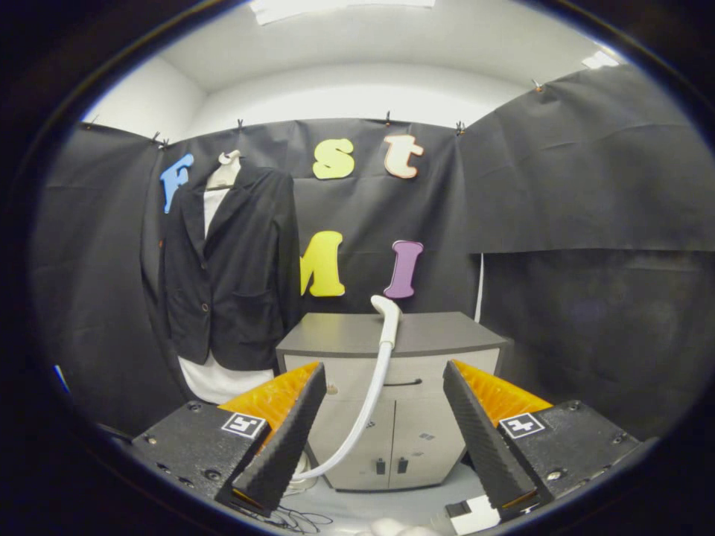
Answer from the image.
The z-distance from the camera to the dark blazer at (228, 272) is five hundred fifty-four millimetres.
The grey cabinet at (391, 351) has a depth from the camera of four hundred sixty-six millimetres.
As the crow flies, the dark blazer at (228, 272) to the grey cabinet at (391, 351) is four hundred fifty-one millimetres.
Point (480, 187) is at a depth of eight hundred eighty-five millimetres.
The straight-line distance between point (487, 275) and point (223, 219) is one thousand seventy-three millimetres.
The camera's distance to point (402, 200) is greater than its distance to point (223, 219) by four hundred ninety-five millimetres.
Of point (290, 169) and point (219, 336), the one in front from the camera's view is point (219, 336).
From where the picture was taken, point (205, 228) is about five hundred seventy-four millimetres away.
